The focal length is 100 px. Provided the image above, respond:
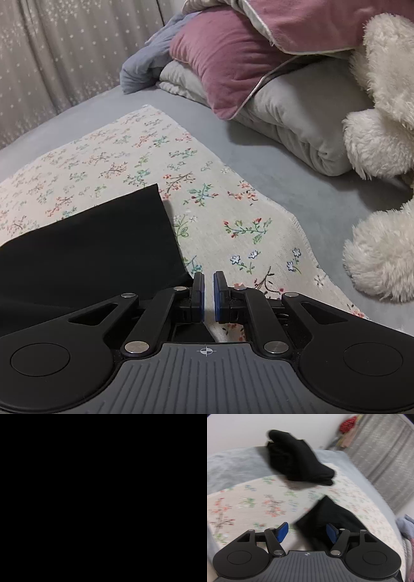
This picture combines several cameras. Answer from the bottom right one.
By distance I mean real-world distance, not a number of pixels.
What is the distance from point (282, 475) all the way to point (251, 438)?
85.3cm

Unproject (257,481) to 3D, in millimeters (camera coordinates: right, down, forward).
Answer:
(-118, -52, 202)

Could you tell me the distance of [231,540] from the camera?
0.11 metres

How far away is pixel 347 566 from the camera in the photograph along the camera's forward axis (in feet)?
0.15

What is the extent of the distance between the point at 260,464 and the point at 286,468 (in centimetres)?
7.9

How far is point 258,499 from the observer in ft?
0.59

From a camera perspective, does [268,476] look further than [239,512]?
Yes

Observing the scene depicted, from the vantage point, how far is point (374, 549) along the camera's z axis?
0.06 meters

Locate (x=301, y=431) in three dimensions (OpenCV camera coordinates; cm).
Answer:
(-8.3, -101.6, 109.2)

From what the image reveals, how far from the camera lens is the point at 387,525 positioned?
21.04 inches

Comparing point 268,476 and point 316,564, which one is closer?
point 316,564

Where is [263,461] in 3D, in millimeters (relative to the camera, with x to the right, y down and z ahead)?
(-136, -127, 257)

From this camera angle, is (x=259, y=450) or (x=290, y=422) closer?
(x=259, y=450)

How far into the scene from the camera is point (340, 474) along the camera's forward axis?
0.58 metres

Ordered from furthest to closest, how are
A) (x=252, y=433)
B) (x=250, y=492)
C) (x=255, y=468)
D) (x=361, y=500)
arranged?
(x=252, y=433), (x=361, y=500), (x=255, y=468), (x=250, y=492)

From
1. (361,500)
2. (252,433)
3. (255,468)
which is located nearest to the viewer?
(255,468)

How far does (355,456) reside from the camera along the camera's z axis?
1.87 metres

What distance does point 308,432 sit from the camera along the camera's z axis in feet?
3.92

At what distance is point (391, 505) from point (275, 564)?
2715 millimetres

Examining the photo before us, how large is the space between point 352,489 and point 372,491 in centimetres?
53.0

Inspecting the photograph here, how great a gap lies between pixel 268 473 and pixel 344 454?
51.48 inches

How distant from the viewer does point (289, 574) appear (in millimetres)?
41

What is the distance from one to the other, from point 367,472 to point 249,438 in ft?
7.47
